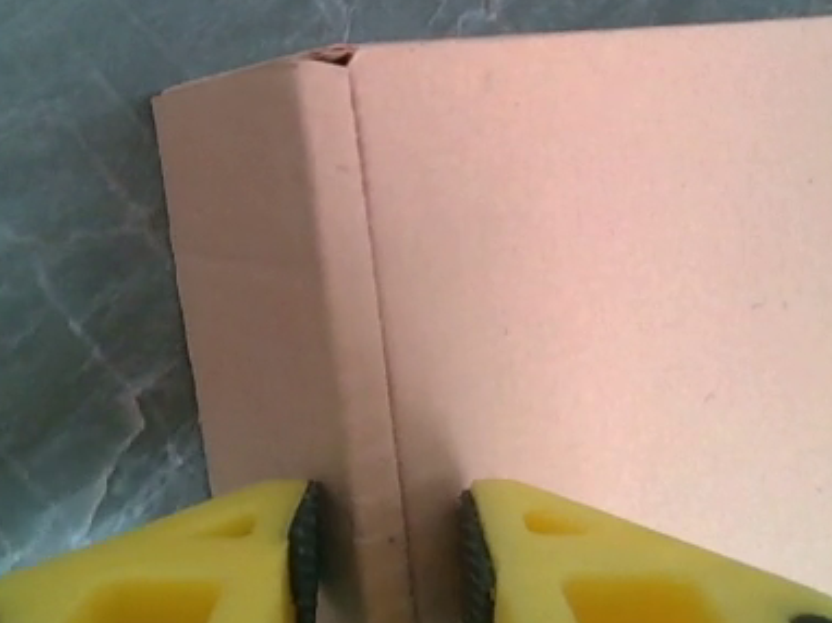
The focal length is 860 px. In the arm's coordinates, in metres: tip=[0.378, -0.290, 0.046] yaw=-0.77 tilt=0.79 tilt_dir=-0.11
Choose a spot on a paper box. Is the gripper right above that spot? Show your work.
Paper box: pixel (650, 275)
Where the gripper would land: (385, 519)
Gap right in the image ≈ 0.039 m
Gap up in the image ≈ 0.025 m
Image right, in the arm's axes = (cos(yaw), sin(yaw)) = (cos(-0.77), sin(-0.77)) = (0.718, -0.696)
Image up, in the arm's axes = (-sin(yaw), cos(yaw)) = (0.696, 0.718)
Move = gap right × image right + gap up × image up = 0.039 × (0.718, -0.696) + 0.025 × (0.696, 0.718) = (0.045, -0.009) m
New position = tip + move = (0.378, -0.290) + (0.045, -0.009) = (0.423, -0.299) m
Length of the move = √(0.045² + (-0.009)²) = 0.046 m
Lined up (within 0.02 m)? 0.046 ≥ 0.02, so no
